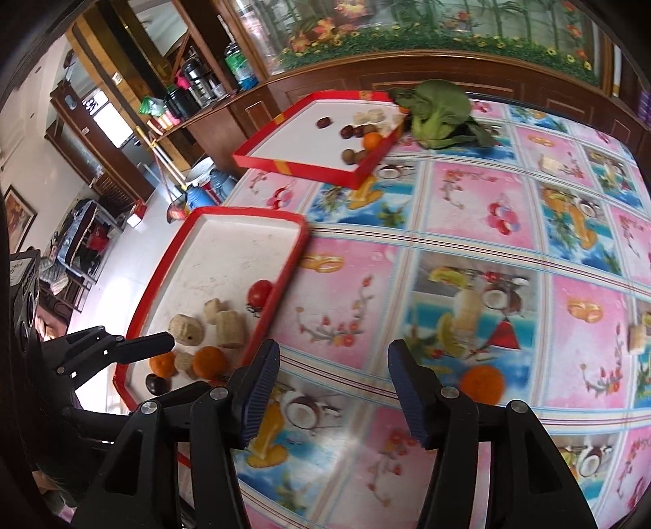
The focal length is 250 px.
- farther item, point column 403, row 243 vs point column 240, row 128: point column 240, row 128
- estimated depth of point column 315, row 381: 0.207 metres
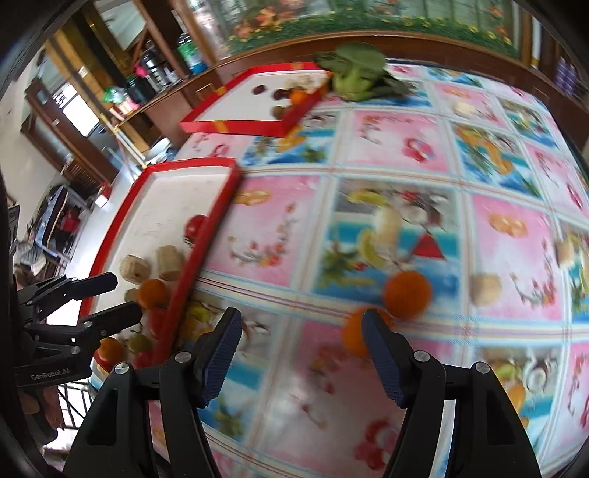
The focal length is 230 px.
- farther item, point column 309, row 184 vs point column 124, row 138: point column 124, row 138
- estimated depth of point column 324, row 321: 0.173 metres
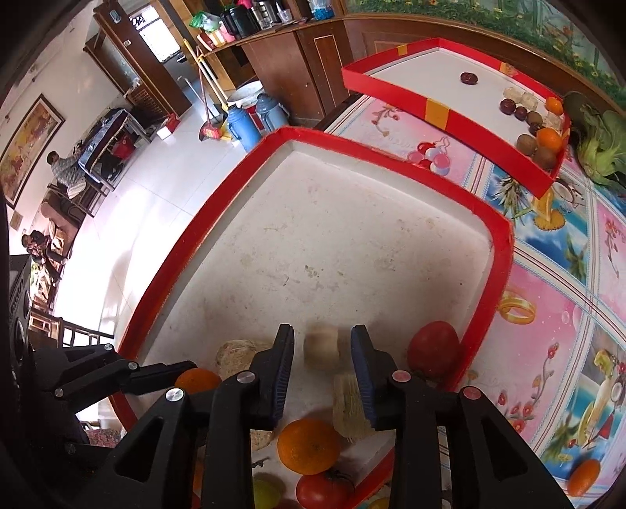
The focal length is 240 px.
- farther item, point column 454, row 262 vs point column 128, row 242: point column 128, row 242
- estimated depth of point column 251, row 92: 1.257 metres
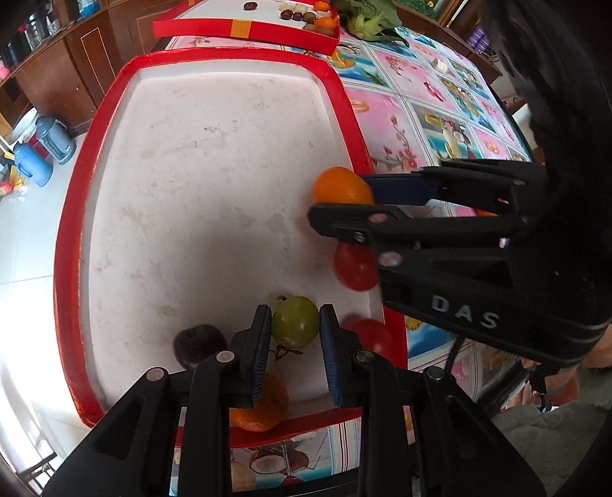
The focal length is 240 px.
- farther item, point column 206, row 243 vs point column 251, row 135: point column 251, row 135
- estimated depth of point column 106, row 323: 0.107 metres
